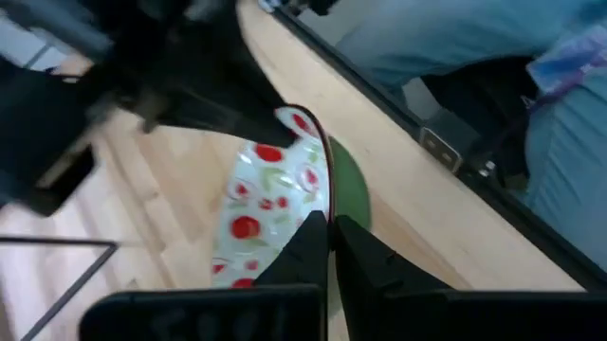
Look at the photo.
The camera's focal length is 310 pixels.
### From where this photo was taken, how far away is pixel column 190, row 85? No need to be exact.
14 centimeters

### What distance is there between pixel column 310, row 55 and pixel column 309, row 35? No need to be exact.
3 centimeters

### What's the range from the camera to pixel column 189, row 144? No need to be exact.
42 centimeters

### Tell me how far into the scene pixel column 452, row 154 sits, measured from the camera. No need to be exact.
26 centimeters

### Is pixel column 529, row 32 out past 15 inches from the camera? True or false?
True

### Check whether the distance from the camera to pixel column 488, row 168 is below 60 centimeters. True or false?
True

